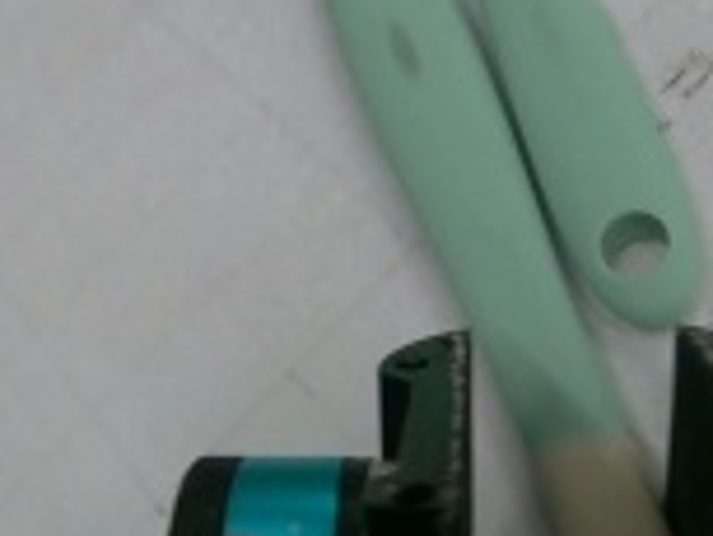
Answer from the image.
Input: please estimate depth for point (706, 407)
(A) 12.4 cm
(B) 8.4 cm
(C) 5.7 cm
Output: B
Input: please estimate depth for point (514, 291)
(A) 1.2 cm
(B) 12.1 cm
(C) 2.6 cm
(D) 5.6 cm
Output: B
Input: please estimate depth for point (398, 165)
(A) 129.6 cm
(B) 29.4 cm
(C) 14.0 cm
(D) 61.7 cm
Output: C
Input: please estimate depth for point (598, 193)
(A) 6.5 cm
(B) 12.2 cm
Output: B
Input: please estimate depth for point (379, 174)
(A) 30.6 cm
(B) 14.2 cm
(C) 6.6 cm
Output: B
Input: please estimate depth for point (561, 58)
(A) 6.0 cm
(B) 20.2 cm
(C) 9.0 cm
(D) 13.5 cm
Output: D
